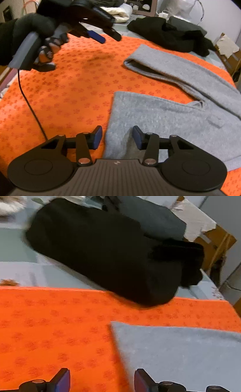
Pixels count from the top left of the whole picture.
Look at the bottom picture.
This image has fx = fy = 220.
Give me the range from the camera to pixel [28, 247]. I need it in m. 0.317 m.
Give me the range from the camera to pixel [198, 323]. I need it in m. 0.393 m.
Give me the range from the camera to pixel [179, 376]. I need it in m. 0.250 m.
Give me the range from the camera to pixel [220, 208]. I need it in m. 1.236 m.
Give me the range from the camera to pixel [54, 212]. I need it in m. 0.325 m.
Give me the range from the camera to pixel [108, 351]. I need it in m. 0.242 m.
